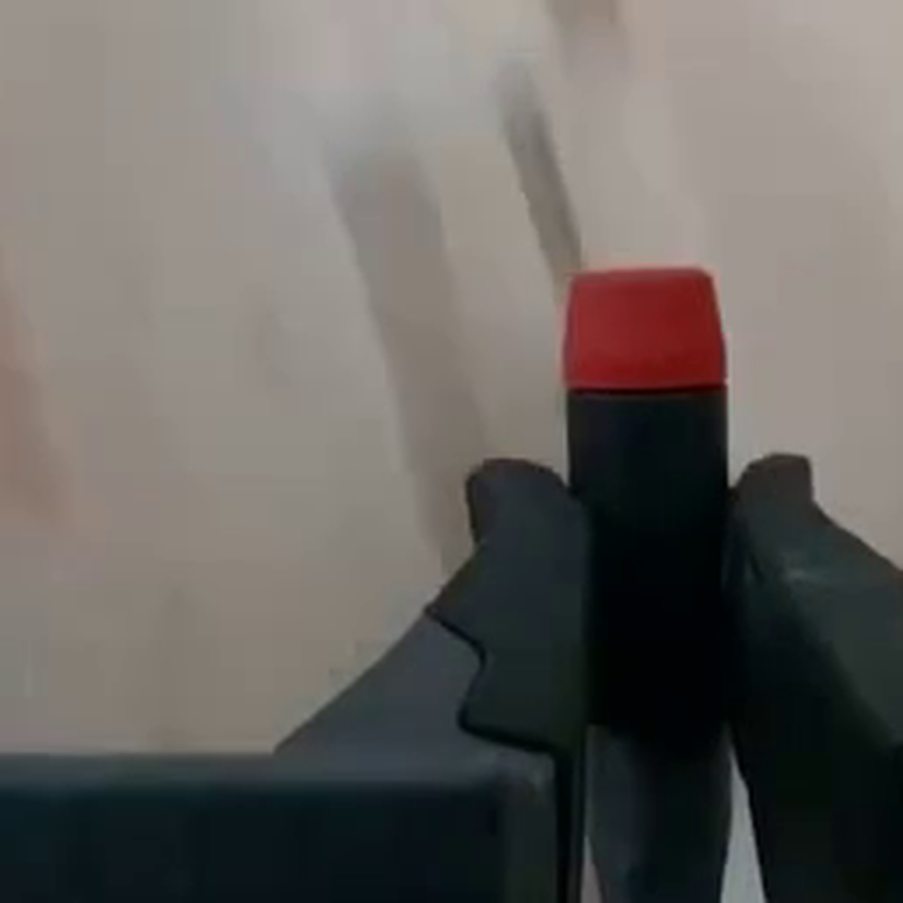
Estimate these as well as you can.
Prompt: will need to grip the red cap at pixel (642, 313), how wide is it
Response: ~1.3 centimeters

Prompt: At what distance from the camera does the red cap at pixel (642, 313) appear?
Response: ~9.8 centimeters

